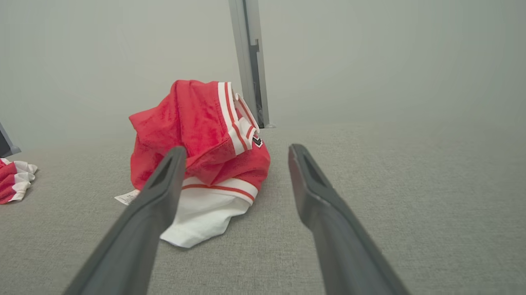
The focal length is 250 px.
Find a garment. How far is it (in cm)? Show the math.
Position in the image: (209, 125)
Endpoints: (163, 99), (231, 218)
Size in the image = √((231 - 163)² + (218 - 99)²) = 137 px
Actual size ≈ 14.7 cm
Distance from the camera = focal length · actual size / size in the image = 250 · 14.7 / 137 = 26.8 cm
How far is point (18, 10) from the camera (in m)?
0.741
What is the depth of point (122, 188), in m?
0.349
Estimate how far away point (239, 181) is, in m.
0.251
